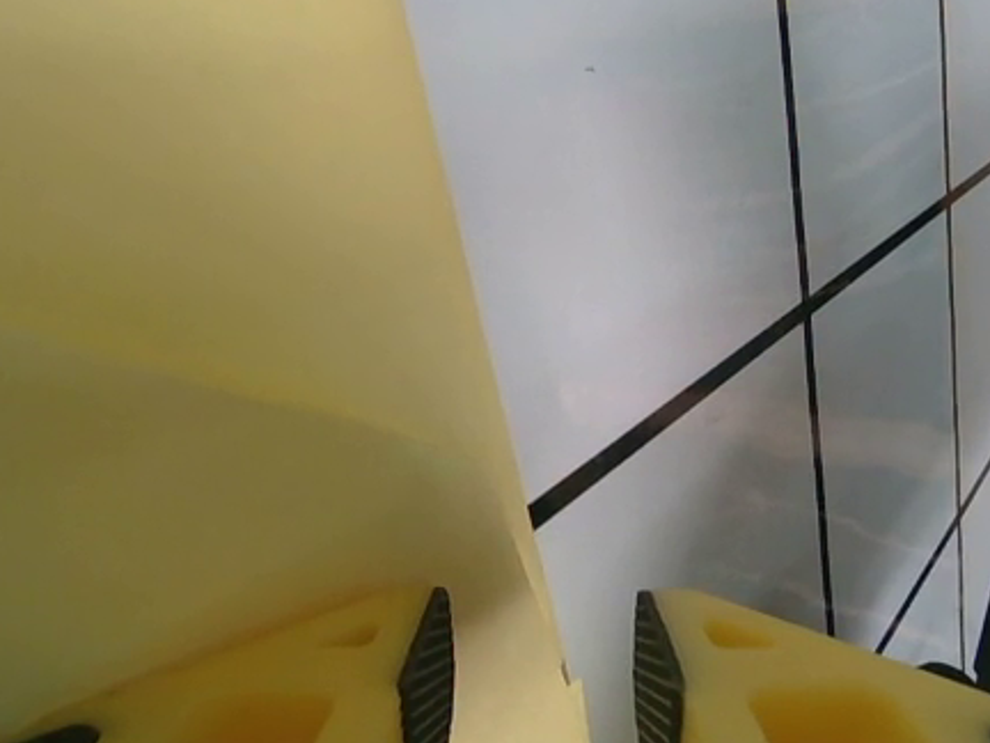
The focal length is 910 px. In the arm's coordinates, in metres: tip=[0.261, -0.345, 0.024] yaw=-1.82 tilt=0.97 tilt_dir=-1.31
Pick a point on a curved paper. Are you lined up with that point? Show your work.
Curved paper: at (99, 315)
Going straight down, the gripper lands at: (434, 594)
Gap right in the image ≈ -0.037 m
Gap up in the image ≈ 0.034 m
Image right, in the arm's axes = (cos(yaw), sin(yaw)) = (cos(-1.82), sin(-1.82)) = (-0.247, -0.969)
Image up, in the arm's axes = (-sin(yaw), cos(yaw)) = (0.969, -0.247)
Move = gap right × image right + gap up × image up = -0.037 × (-0.247, -0.969) + 0.034 × (0.969, -0.247) = (0.042, 0.027) m
Target = tip + move = (0.261, -0.345) + (0.042, 0.027) = (0.303, -0.318) m
Distance to move = √(0.042² + 0.027²) = 0.050 m
Lined up (within 0.02 m)? 0.050 ≥ 0.02, so no
